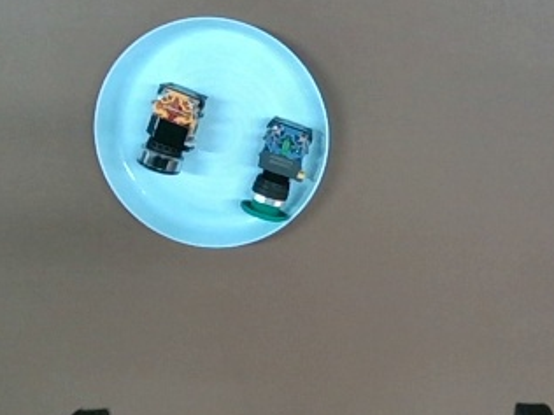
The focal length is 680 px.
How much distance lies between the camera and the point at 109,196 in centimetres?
58.8

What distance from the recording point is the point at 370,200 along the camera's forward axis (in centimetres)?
56.3

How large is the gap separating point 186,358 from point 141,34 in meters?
0.281

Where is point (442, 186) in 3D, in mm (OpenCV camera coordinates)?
(138, -17, 553)

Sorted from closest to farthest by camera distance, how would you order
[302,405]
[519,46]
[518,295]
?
[519,46]
[518,295]
[302,405]

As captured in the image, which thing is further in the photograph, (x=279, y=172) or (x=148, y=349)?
(x=148, y=349)

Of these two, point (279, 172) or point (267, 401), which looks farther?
point (267, 401)

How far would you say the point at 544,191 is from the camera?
544 millimetres

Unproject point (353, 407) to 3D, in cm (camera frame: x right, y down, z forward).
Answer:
(6.9, 17.8, 61.5)

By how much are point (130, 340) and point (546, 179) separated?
1.257ft

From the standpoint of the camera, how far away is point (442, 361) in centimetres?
59.4

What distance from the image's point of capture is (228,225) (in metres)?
0.576

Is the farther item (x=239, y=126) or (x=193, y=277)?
(x=193, y=277)

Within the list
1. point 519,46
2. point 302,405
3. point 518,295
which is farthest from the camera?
point 302,405

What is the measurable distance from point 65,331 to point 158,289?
0.093m

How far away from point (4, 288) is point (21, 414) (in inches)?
4.75

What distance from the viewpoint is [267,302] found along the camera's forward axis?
23.52 inches

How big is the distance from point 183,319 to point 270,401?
0.355ft

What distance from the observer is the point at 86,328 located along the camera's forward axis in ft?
2.041

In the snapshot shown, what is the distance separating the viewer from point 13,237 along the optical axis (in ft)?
1.991

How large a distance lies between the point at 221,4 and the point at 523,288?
345 mm

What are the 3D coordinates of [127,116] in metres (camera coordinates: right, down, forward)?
(-0.120, -0.074, 0.564)

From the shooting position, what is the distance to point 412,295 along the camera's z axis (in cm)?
58.1
